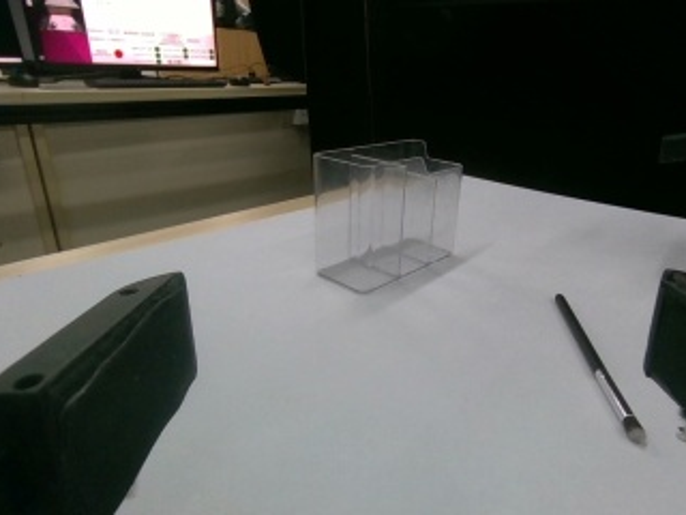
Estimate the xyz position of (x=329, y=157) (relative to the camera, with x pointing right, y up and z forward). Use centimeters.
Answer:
(-1.0, 7.8, 36.6)

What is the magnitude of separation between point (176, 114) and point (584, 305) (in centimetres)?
106.3

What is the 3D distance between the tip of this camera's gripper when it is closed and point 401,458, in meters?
0.131

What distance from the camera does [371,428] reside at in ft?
0.752

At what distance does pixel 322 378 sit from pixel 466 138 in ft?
3.921

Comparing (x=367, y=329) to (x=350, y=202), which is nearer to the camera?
(x=367, y=329)

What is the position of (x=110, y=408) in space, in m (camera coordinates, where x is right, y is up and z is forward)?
(-0.032, -0.021, 0.066)

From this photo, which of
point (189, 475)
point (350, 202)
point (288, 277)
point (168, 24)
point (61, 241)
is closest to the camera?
point (189, 475)

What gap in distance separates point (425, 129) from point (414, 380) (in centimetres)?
127.8

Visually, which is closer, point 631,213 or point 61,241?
point 631,213

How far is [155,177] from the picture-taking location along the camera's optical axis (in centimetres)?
158.0

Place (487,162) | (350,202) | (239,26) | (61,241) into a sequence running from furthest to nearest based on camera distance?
(239,26)
(61,241)
(487,162)
(350,202)

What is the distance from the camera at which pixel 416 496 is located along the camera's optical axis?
192mm

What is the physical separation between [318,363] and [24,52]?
168.0 cm

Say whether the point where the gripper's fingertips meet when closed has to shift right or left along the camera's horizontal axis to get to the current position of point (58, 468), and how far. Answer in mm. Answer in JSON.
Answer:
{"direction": "left", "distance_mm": 51}

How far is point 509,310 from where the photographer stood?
1.121 ft

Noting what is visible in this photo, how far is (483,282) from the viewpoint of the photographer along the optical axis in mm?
386

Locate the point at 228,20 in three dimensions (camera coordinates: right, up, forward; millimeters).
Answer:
(-496, 1031, 2052)

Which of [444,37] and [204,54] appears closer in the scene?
[444,37]

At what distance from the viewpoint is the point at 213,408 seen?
24.3 centimetres

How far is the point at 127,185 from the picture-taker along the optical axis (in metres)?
1.526

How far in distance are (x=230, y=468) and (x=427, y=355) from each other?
0.134 meters

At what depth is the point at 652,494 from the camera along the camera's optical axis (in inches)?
7.51

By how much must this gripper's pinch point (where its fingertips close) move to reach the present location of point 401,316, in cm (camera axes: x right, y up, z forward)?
(2.6, -3.5, 22.0)

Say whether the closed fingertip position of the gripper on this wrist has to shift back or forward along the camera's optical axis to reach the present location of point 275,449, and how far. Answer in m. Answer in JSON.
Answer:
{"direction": "forward", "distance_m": 0.104}

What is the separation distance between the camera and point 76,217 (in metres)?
1.451

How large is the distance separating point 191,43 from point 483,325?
5.995 ft
